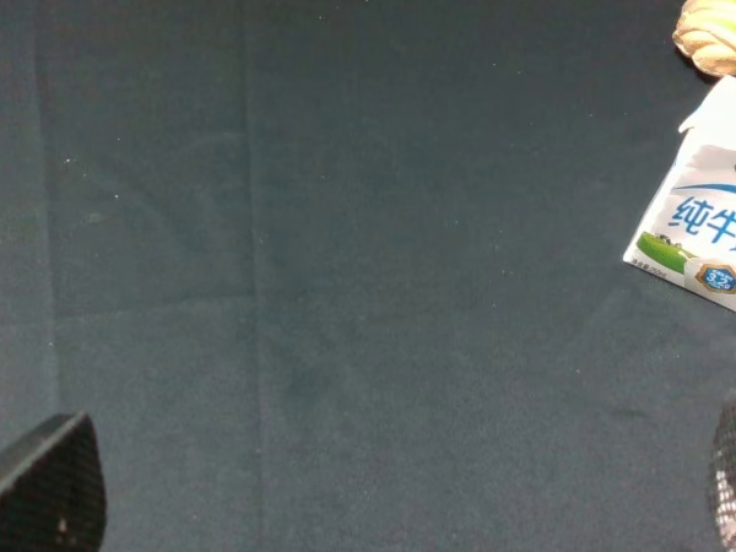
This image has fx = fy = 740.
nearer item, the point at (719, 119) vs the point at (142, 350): the point at (719, 119)
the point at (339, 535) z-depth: 0.338 m
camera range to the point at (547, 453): 0.358 m
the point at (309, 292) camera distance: 0.401 m
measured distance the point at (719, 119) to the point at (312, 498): 0.250 m
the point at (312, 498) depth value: 0.346 m
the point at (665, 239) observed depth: 0.385 m
